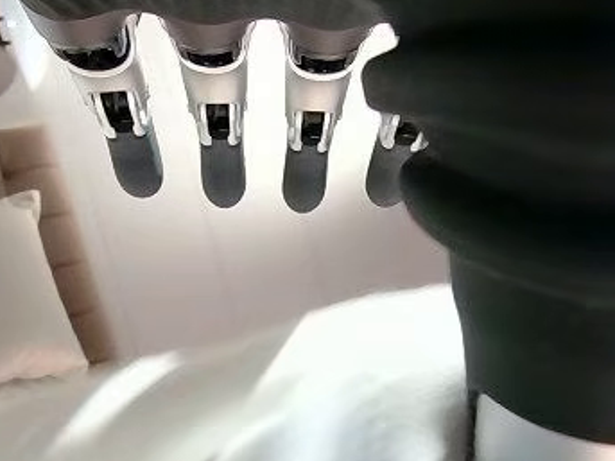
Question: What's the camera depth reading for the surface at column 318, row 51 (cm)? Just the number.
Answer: 14.8

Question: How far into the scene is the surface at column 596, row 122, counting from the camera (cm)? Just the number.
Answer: 5.6

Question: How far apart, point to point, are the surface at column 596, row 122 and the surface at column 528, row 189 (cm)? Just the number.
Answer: 1.0

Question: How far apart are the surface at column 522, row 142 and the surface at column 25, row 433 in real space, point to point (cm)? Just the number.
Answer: 12.8

